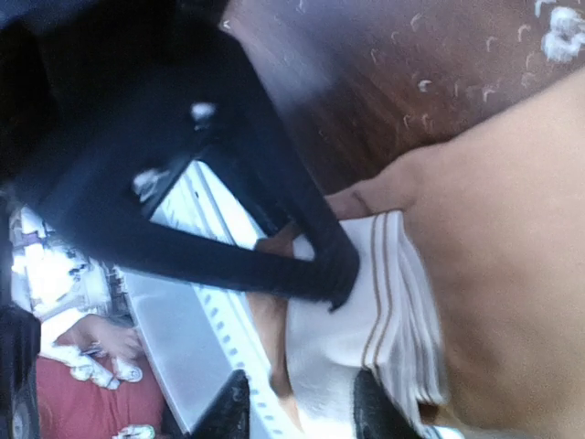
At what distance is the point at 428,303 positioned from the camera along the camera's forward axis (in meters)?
0.083

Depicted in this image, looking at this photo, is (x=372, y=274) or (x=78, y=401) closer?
(x=372, y=274)

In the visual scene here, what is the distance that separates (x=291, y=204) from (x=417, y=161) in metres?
0.040

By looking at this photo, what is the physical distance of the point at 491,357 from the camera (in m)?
0.069

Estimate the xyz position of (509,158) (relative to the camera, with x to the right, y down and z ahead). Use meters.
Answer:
(0.055, -0.015, 0.067)

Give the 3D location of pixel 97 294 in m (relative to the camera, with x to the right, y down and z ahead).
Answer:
(-0.556, 0.216, 0.725)

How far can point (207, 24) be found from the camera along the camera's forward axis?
58 mm

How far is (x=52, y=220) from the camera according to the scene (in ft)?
0.128

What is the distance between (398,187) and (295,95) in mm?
64

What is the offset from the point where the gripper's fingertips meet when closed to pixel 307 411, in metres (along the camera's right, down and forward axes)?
(0.002, 0.013, 0.002)

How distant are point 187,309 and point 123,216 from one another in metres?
0.245

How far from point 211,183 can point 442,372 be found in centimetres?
16.7

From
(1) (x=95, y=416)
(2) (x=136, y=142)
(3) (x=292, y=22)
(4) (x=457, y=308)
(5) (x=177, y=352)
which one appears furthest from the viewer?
(1) (x=95, y=416)

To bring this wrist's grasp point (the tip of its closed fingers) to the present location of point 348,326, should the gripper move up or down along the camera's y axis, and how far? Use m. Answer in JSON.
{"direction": "up", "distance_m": 0.023}

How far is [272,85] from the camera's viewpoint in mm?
137

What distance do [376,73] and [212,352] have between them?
0.786 ft

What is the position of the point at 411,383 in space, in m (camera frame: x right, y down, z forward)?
(0.035, 0.050, 0.081)

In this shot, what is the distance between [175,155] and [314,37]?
89mm

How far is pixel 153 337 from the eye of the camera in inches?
17.41

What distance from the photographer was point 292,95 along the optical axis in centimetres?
12.8

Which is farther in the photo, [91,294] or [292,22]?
[91,294]

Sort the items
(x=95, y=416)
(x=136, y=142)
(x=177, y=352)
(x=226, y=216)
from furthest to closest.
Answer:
1. (x=95, y=416)
2. (x=177, y=352)
3. (x=226, y=216)
4. (x=136, y=142)

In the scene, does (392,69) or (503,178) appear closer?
(503,178)

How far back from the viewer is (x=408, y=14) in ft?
0.267

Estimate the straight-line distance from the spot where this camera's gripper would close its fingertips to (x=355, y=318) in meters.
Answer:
0.030

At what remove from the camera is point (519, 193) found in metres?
0.065

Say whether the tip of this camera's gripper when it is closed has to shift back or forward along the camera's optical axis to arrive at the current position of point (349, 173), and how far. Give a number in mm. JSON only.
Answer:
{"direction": "forward", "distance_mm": 20}
